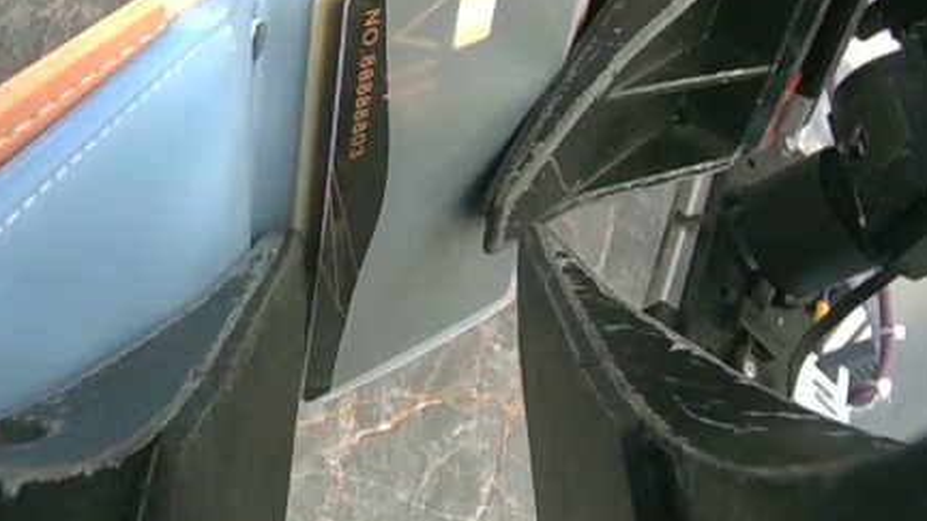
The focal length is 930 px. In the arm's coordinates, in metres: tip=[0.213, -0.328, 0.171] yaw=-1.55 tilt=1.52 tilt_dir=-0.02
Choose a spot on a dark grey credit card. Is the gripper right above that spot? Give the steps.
Dark grey credit card: at (451, 129)
Going straight down, the gripper lands at: (370, 278)
Offset right in the image ~ 0.002 m
Offset up in the image ~ 0.019 m
Image right, in the arm's axes = (cos(yaw), sin(yaw)) = (cos(-1.55), sin(-1.55)) = (0.021, -1.000)
Image up, in the arm's axes = (-sin(yaw), cos(yaw)) = (1.000, 0.021)
Move = offset right * image right + offset up * image up = 0.002 * (0.021, -1.000) + 0.019 * (1.000, 0.021) = (0.019, -0.002) m
Target = tip + move = (0.213, -0.328) + (0.019, -0.002) = (0.232, -0.330) m
Distance to move = sqrt(0.019**2 + (-0.002)**2) = 0.019 m
Lined up (within 0.02 m)? 0.019 < 0.02, so yes
